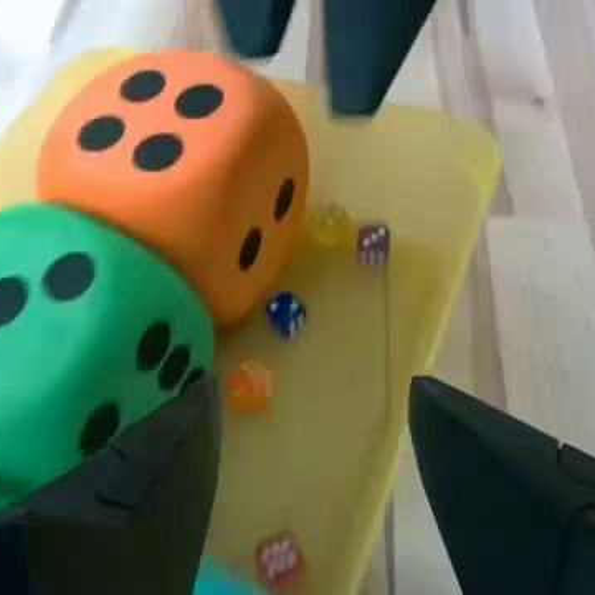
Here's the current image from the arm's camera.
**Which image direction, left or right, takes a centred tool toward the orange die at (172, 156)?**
Left.

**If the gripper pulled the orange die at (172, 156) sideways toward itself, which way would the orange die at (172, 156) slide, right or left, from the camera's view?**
Right.

